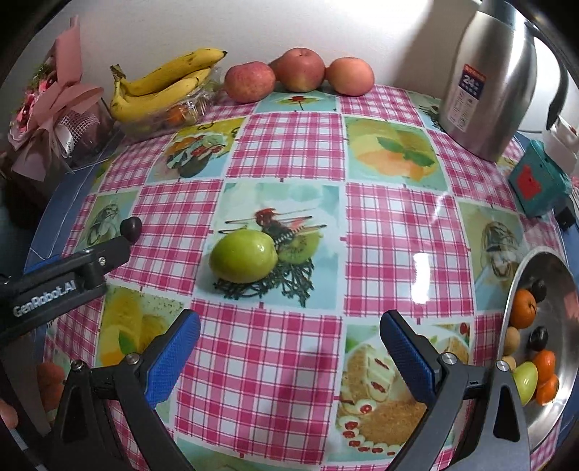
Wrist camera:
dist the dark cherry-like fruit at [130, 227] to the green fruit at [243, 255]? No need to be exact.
roughly 14 cm
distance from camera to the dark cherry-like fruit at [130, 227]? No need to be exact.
roughly 19 cm
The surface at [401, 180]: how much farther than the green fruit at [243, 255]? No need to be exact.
roughly 5 cm
